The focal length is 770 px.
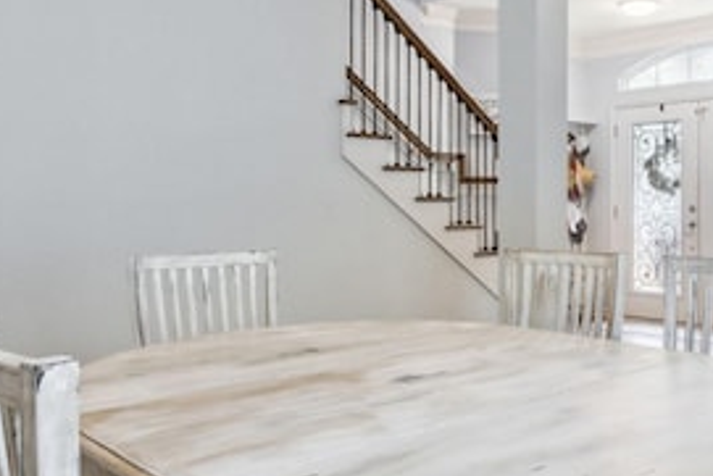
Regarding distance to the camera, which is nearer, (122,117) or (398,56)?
(122,117)

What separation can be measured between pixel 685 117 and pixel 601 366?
5.36 m

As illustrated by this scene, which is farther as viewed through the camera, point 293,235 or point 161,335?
point 293,235

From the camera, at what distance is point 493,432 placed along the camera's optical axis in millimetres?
1210

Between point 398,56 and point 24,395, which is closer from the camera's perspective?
point 24,395

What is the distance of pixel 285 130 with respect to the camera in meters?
4.09

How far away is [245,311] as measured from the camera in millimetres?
2738

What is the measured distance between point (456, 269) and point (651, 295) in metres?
2.88

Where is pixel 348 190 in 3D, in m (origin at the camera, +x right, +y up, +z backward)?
(-0.01, 0.26, -4.29)

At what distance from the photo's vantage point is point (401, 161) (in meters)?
4.55

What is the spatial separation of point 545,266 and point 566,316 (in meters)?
0.19

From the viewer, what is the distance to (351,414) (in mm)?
1370

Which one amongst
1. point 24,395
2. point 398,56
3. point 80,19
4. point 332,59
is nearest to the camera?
point 24,395

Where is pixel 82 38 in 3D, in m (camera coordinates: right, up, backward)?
(-1.12, 0.86, -3.60)

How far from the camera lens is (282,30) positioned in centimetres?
408

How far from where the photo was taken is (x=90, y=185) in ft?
11.9

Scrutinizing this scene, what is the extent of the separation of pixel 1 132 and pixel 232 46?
42.3 inches

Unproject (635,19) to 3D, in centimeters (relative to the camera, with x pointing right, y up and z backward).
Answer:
(238, 188, -618)

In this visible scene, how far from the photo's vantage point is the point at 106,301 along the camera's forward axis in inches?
144

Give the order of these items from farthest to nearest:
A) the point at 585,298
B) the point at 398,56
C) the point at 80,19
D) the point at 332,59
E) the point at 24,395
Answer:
the point at 398,56, the point at 332,59, the point at 80,19, the point at 585,298, the point at 24,395

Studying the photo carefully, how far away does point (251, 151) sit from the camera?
4005 mm

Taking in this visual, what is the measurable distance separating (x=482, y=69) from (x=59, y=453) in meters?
6.29

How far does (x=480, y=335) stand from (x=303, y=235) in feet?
7.16
